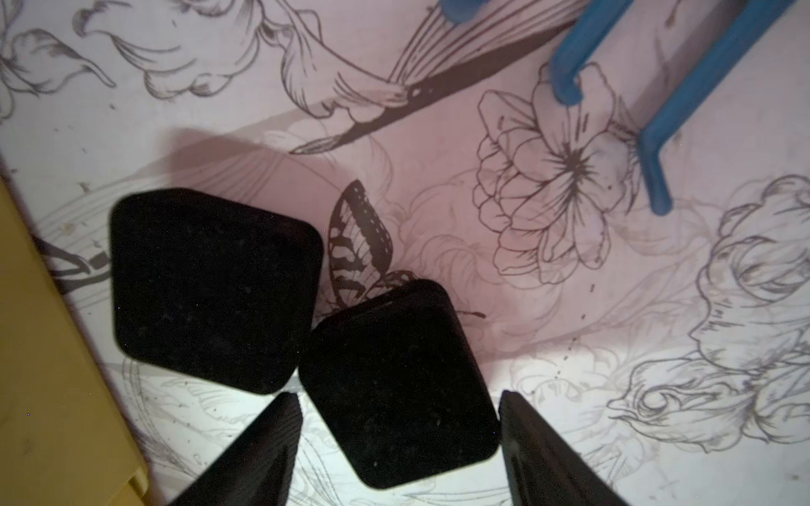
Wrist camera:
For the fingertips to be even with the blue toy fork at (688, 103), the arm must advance 0.9 inches.
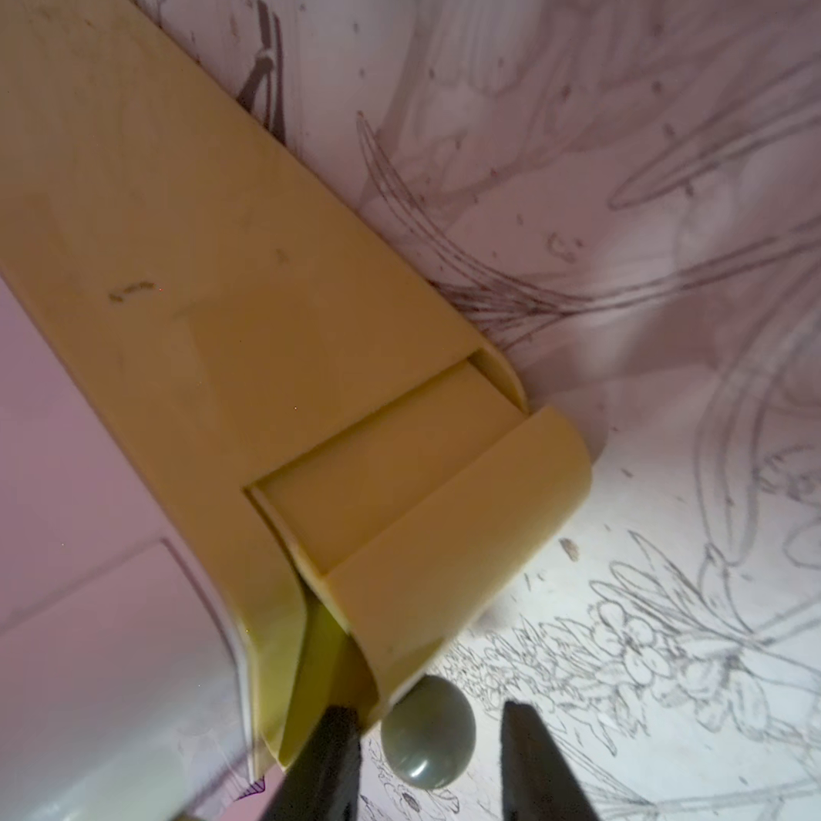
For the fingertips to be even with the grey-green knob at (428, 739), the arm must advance 1.2 inches.
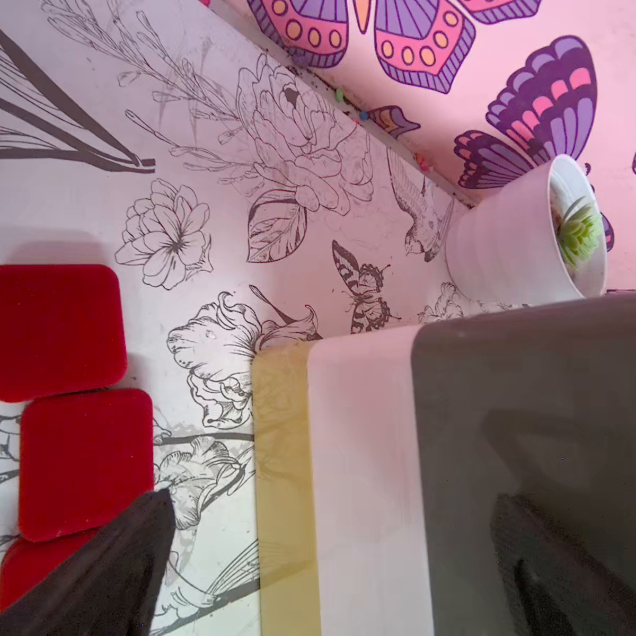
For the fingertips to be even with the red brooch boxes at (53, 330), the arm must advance 3.3 inches.
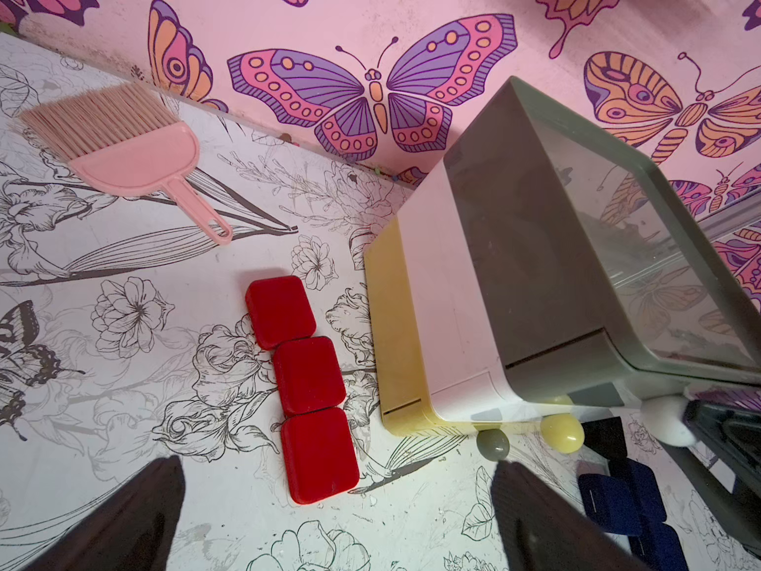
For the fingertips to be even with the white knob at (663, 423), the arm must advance 3.4 inches.
